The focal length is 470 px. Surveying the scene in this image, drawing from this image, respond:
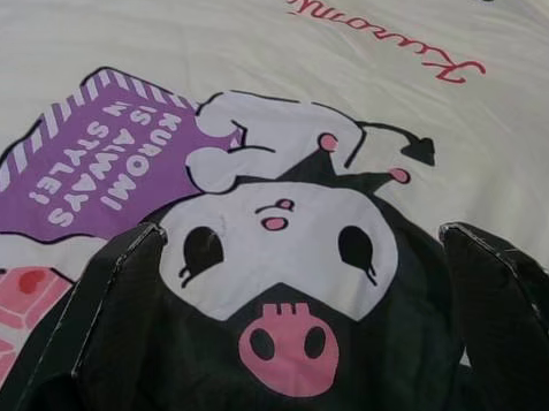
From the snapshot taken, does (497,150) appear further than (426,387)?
Yes

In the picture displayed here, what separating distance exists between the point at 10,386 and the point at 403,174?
206 mm

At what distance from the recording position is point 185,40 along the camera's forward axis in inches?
11.46

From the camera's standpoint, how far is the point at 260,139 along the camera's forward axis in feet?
0.771

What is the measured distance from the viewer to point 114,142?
21.6 cm

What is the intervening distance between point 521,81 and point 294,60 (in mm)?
158

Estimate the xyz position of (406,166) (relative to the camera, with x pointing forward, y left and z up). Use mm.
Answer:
(244, -69, 20)

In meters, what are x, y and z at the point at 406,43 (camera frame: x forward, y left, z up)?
(0.330, -0.094, 0.115)

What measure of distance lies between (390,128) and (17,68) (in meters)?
0.206

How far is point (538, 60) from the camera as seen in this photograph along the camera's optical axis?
0.335 meters

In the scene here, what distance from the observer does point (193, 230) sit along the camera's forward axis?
19.2cm

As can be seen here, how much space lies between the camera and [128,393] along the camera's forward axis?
0.275ft

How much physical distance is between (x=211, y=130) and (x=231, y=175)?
0.032 m

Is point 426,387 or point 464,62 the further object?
point 464,62

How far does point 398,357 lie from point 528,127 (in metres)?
0.182

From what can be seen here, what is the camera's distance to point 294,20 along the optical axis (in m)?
0.332

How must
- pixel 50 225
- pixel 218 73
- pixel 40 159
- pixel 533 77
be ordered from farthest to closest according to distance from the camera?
1. pixel 533 77
2. pixel 218 73
3. pixel 40 159
4. pixel 50 225

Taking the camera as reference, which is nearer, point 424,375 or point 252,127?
point 424,375

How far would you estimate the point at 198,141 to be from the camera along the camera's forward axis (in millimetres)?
227

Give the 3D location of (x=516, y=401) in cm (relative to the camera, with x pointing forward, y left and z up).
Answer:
(7.9, -4.0, -3.2)

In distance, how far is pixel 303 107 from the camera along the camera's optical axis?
25.9 cm

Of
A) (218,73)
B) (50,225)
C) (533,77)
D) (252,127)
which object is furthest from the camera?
(533,77)

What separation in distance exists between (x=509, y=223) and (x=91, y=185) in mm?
200
